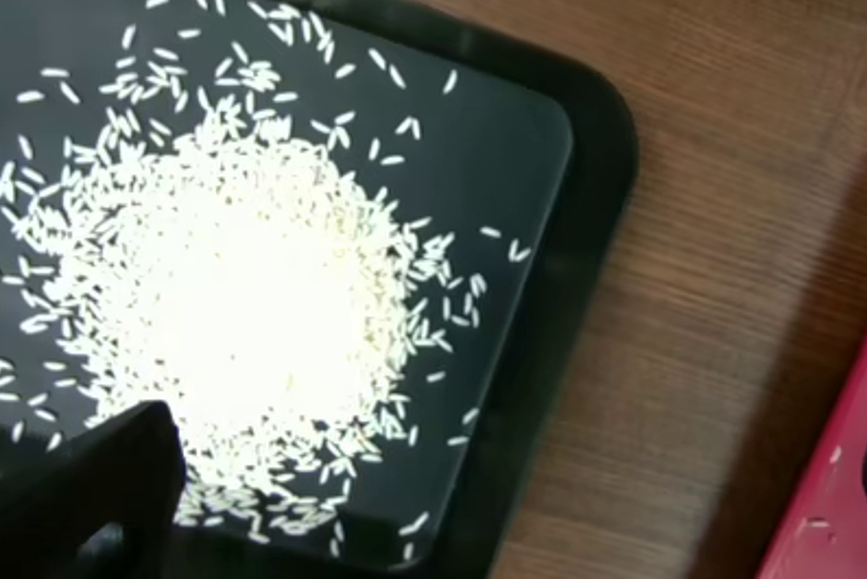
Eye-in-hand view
For alignment with the shallow black tray seen at x=551, y=90, what lateral step should the arm take, in inches? Reply in plain English.
Answer: Roughly 0.3 inches to the right.
wrist camera vertical offset from the tool axis to the shallow black tray seen at x=551, y=90
In inches, please. Reply in plain English.
Answer: Target offset 0.2 inches up.
Still short of the shallow black tray seen at x=551, y=90 after the jaws advance 8 inches straight ahead? Reply YES or NO.
Answer: NO.
